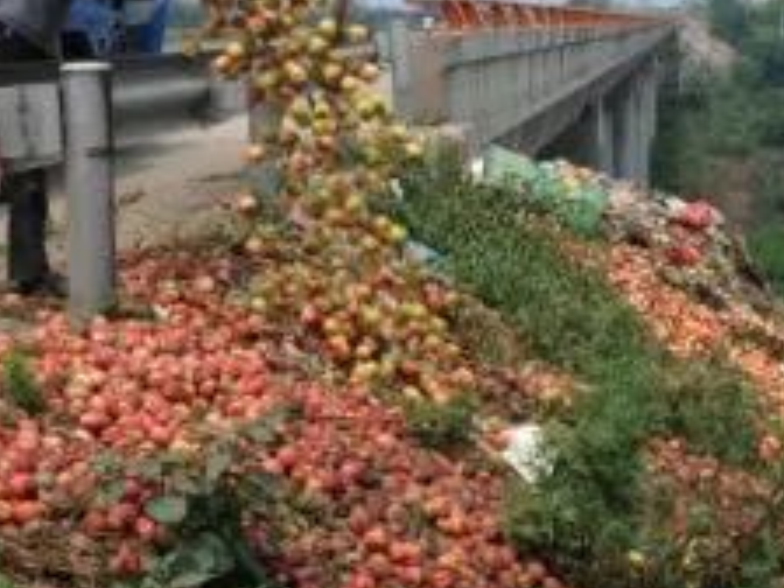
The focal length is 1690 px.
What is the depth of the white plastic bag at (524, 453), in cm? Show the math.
Opposite edges: (529, 423), (529, 483)
Real size ~ 17.9 cm
Apparent size = 483 - 423 = 60 px
Distance = focal length * real size / apparent size = 1690 * 17.9 / 60 = 504.2 cm
